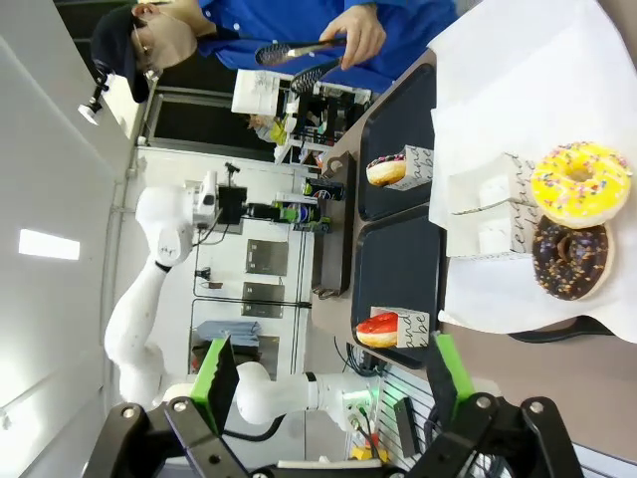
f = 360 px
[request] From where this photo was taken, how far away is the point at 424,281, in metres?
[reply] Estimated at 0.55 m.
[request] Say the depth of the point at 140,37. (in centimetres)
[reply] Depth: 57 cm.
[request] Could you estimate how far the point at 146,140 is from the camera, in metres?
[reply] Approximately 3.71 m.
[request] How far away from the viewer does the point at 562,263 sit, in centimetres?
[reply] 26 cm or so.
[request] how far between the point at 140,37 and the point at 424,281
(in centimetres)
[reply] It comes to 70 cm.
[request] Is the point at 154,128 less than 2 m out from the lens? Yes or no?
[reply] no
